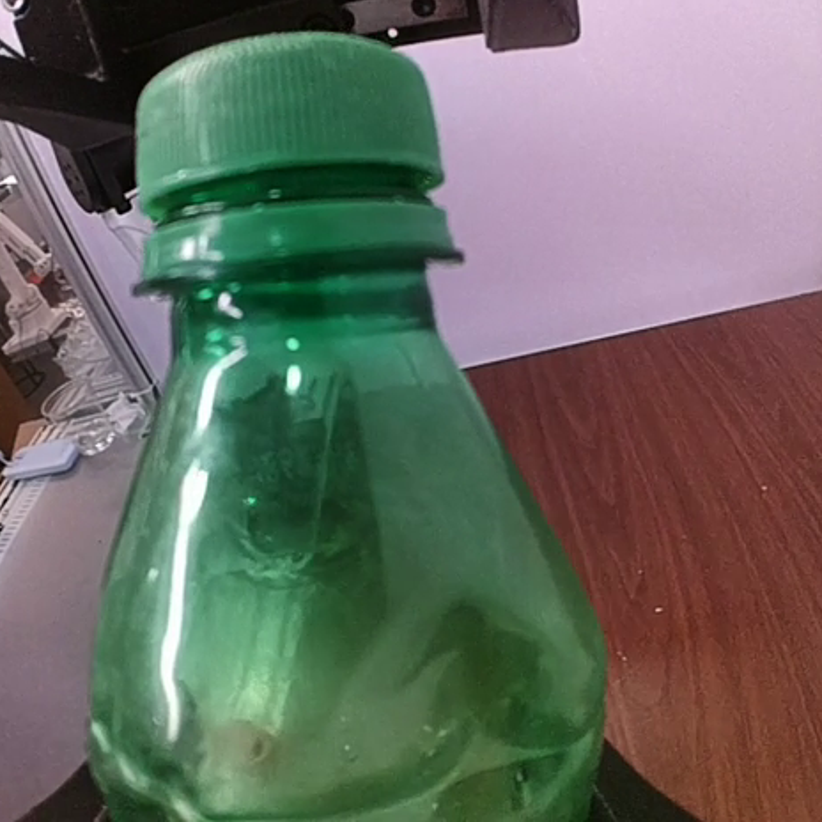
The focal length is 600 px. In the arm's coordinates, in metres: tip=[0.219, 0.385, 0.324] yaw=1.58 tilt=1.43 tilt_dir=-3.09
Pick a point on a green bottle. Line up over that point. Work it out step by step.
Green bottle: pixel (348, 628)
Spot straight below the gripper: (352, 715)
Error right in the image: about 0.014 m
Error up in the image: about -0.017 m (measured parallel to the ground, though from here the point appears above the landing spot)
Image right, in the arm's axes = (cos(yaw), sin(yaw)) = (cos(1.58), sin(1.58)) = (-0.009, 1.000)
Image up, in the arm's axes = (-sin(yaw), cos(yaw)) = (-1.000, -0.009)
Move = error right * image right + error up * image up = 0.014 * (-0.009, 1.000) + (-0.017) * (-1.000, -0.009) = (0.017, 0.014) m
New position = tip + move = (0.219, 0.385) + (0.017, 0.014) = (0.236, 0.399) m
Distance to move = sqrt(0.017^2 + 0.014^2) = 0.022 m
Lined up to begin with (within 0.02 m)? 0.022 >= 0.02, so no
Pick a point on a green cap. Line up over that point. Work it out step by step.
Green cap: pixel (293, 131)
Spot straight below the gripper: (352, 715)
Error right in the image: about 0.020 m (measured parallel to the ground, though from here the point appears left of the landing spot)
Error up in the image: about 0.012 m
Image right, in the arm's axes = (cos(yaw), sin(yaw)) = (cos(1.58), sin(1.58)) = (-0.009, 1.000)
Image up, in the arm's axes = (-sin(yaw), cos(yaw)) = (-1.000, -0.009)
Move = error right * image right + error up * image up = 0.020 * (-0.009, 1.000) + 0.012 * (-1.000, -0.009) = (-0.012, 0.020) m
New position = tip + move = (0.219, 0.385) + (-0.012, 0.020) = (0.207, 0.405) m
Distance to move = sqrt((-0.012)^2 + 0.020^2) = 0.023 m
Lined up to begin with (within 0.02 m)? 0.023 >= 0.02, so no
